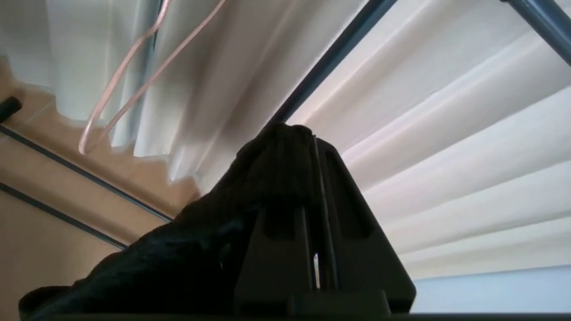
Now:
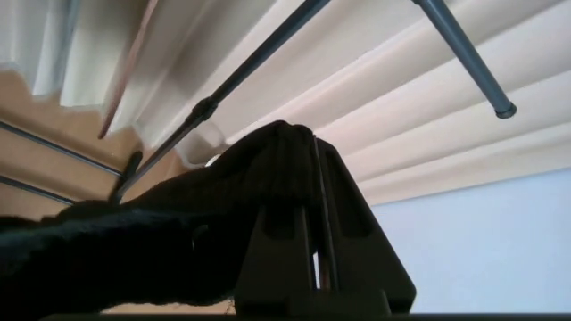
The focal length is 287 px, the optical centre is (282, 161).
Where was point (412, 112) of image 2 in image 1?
[497, 163]
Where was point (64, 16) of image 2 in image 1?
[140, 76]
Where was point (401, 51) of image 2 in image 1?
[477, 90]
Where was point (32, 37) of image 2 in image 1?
[116, 96]
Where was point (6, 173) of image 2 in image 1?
[79, 216]
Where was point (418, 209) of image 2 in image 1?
[514, 287]
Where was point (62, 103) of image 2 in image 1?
[135, 154]
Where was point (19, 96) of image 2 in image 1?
[101, 148]
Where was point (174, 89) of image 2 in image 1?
[230, 141]
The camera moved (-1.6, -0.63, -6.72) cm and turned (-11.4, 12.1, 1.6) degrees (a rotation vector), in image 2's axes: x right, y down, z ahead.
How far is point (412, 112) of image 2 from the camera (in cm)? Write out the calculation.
In image 1: (497, 163)
Lens distortion: small
Corrected for the turn = (497, 163) rotated by (11.4, -12.1, -1.6) degrees = (416, 104)
Parallax in y = 104 - 112 = -8 px, too small to triangulate
Depth by eye ≈ 74.0 cm
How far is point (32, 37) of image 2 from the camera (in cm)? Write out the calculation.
In image 1: (116, 96)
Lens distortion: too large to triangulate
Depth by eye ≈ 81.4 cm
